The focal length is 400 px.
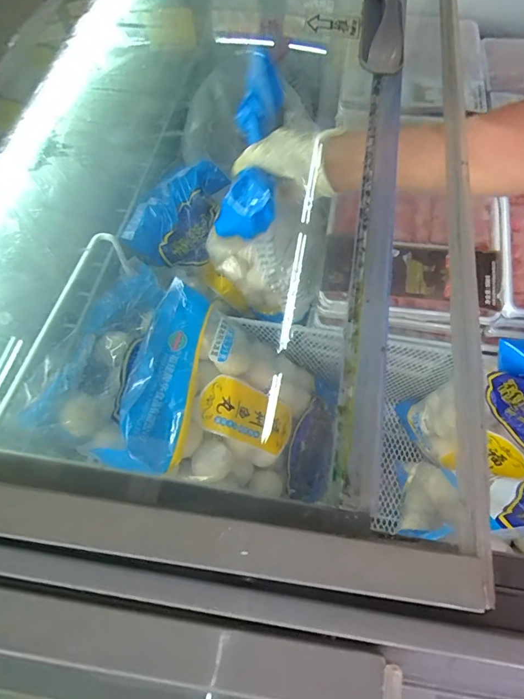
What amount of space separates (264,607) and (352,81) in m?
0.654

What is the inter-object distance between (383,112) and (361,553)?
0.324 m

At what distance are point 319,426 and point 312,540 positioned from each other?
41.1 cm

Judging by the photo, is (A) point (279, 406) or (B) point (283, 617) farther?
(A) point (279, 406)

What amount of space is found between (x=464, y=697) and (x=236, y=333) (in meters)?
0.401

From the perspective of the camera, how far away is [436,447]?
0.558 meters

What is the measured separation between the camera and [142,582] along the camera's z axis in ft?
0.615

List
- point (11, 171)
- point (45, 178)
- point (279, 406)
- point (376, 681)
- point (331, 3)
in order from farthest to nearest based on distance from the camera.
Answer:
point (331, 3) → point (279, 406) → point (11, 171) → point (45, 178) → point (376, 681)

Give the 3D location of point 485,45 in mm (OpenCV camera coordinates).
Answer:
(375, -512, 633)

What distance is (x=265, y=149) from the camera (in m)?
0.403

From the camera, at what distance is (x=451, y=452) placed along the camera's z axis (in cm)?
52.1

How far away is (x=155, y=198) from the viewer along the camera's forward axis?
57.8 cm

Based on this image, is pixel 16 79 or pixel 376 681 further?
pixel 16 79

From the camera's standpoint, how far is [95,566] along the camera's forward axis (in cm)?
19.1

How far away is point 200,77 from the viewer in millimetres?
648

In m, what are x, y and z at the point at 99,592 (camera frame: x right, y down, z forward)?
(-0.070, 0.105, 0.187)

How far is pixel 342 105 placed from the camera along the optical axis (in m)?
0.553

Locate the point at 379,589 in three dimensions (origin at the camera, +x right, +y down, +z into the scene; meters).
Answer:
(0.053, 0.108, 0.184)

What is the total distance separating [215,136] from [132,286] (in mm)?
318

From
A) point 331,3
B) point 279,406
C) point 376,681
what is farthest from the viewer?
point 331,3

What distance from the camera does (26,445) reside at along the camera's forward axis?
0.408 meters

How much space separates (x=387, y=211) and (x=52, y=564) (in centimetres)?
28.2

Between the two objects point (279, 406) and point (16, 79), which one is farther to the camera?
point (279, 406)
